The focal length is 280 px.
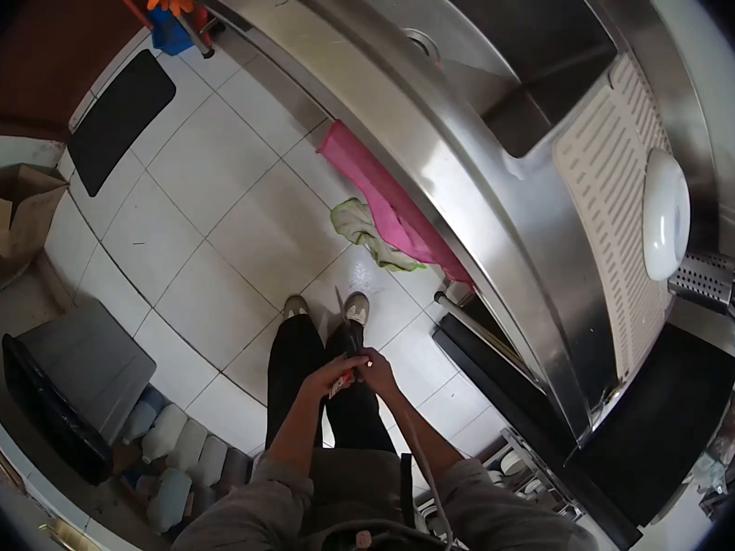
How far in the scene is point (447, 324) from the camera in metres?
1.091

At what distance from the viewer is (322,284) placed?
1.037 m

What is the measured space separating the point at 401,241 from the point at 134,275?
1039mm

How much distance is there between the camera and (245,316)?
97.7cm

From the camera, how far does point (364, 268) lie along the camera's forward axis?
1.066 m

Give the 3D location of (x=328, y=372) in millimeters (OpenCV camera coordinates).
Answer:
(-77, 192, 529)

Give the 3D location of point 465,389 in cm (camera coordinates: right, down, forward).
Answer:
(49.1, 57.0, 127.1)

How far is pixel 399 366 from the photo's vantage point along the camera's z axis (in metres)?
1.171

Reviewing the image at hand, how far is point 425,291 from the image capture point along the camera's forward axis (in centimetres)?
109.8

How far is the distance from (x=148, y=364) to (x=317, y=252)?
88.6 cm

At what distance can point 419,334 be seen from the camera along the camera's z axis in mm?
1141

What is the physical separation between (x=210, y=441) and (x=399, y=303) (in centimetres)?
110.6

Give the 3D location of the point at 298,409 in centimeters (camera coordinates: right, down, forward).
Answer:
(-12.0, 23.5, 44.3)

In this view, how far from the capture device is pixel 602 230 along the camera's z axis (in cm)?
24.2

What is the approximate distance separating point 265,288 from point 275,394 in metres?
0.376

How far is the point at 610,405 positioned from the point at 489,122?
0.624m

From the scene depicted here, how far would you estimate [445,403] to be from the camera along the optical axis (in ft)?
4.203
